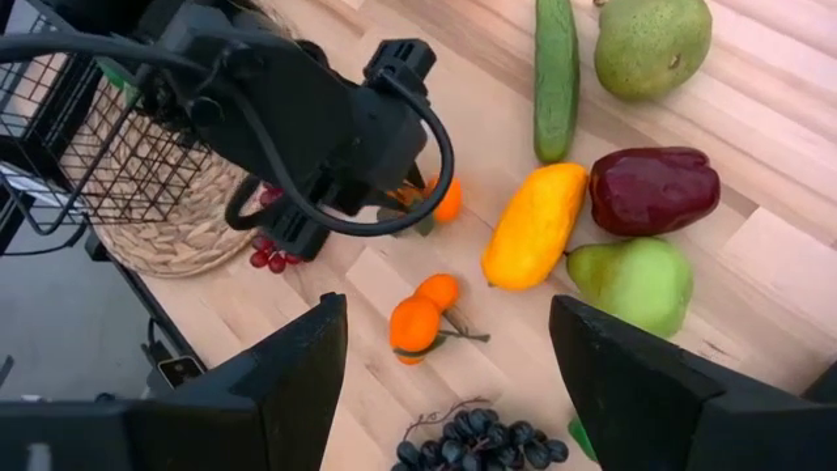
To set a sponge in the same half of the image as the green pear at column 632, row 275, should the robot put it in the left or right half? right
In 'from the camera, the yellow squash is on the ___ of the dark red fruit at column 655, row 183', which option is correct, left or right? left
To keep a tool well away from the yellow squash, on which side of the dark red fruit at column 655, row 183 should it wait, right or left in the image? right
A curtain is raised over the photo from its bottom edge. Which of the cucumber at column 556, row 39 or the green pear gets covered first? the green pear
